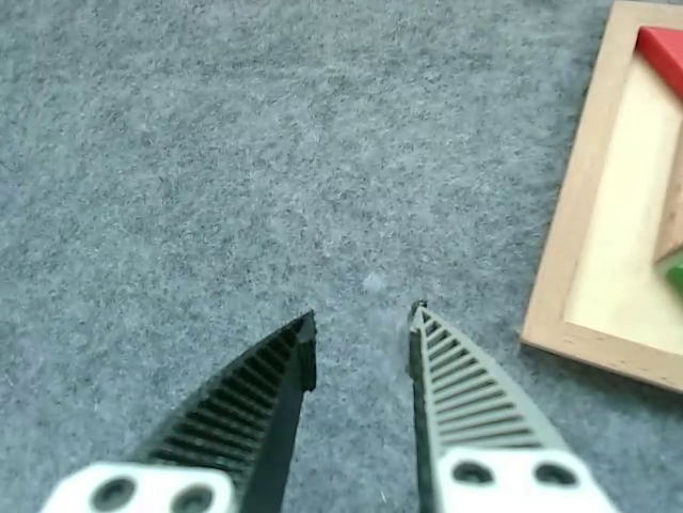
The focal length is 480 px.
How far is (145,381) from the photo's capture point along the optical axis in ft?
0.598

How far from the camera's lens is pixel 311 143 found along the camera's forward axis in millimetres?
189

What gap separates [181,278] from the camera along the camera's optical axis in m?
0.190

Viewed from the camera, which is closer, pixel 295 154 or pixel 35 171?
pixel 295 154

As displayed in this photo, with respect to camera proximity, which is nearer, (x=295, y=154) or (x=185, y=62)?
(x=295, y=154)

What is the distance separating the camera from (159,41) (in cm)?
22.6

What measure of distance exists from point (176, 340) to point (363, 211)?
0.281ft

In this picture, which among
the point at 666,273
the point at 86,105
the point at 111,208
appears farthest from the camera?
the point at 86,105

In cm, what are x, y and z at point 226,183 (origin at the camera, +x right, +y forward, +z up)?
(-4.6, 19.6, 3.0)

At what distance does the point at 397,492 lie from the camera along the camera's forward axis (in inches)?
5.82

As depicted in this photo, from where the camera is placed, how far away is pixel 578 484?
7.3cm

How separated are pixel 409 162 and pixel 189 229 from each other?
9.1 centimetres

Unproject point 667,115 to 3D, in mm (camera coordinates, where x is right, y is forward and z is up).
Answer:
(104, 153, 45)

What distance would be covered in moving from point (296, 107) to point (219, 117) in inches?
1.37

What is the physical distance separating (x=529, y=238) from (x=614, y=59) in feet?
0.210

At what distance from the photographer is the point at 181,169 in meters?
0.203

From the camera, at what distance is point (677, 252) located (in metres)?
0.139

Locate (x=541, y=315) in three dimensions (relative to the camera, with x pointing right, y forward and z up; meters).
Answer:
(0.059, 0.143, -0.017)

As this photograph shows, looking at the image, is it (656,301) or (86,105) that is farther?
(86,105)

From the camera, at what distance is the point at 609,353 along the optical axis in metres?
0.135

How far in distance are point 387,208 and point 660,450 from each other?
108 millimetres

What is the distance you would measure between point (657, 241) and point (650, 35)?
2.64 inches

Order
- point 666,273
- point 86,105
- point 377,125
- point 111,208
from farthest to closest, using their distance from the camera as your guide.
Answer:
point 86,105, point 111,208, point 377,125, point 666,273
